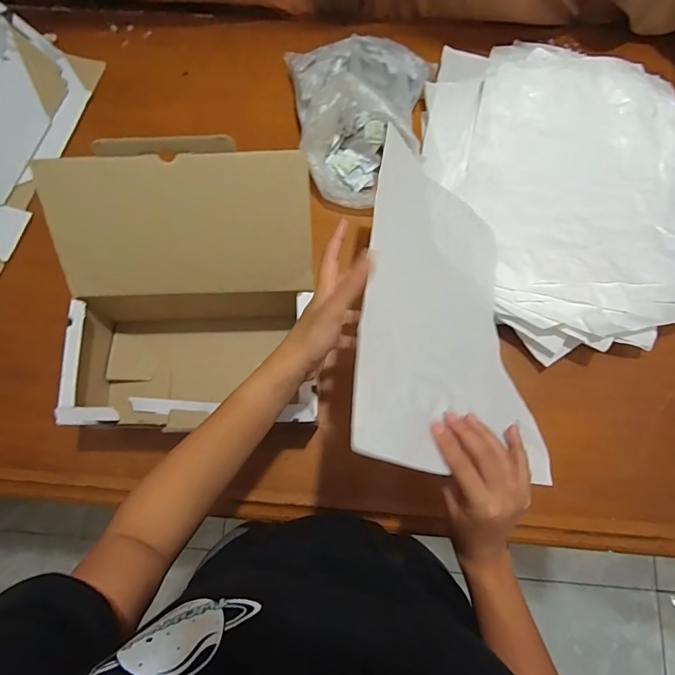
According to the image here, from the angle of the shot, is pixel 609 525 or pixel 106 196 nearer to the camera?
pixel 106 196

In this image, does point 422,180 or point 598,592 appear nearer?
point 422,180

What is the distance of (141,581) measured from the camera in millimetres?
295

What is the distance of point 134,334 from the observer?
1.922 feet

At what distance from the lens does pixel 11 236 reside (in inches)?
24.71

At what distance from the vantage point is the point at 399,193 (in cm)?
44.7

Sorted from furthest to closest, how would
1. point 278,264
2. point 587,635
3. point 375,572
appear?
point 587,635 > point 278,264 > point 375,572

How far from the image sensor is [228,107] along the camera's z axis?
0.68m

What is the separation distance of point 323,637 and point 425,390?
23.2 cm

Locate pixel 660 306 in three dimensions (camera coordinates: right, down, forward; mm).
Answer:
(392, -37, 531)

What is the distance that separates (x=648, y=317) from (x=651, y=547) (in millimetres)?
270

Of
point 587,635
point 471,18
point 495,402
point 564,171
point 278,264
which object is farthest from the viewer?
point 587,635

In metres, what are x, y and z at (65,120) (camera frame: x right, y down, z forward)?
(-0.418, -0.333, 0.652)

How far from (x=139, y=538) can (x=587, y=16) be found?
0.96m

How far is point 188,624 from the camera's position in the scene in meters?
0.19

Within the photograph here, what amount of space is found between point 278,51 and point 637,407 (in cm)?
75.0

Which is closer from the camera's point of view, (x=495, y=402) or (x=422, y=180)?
(x=495, y=402)

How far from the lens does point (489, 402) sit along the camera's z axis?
415mm

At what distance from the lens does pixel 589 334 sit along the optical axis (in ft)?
1.70

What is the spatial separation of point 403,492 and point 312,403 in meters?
0.29

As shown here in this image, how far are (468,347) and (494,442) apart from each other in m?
0.12

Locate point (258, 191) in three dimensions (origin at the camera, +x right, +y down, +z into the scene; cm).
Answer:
(-8.1, -14.9, 43.8)

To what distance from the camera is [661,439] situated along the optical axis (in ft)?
1.73
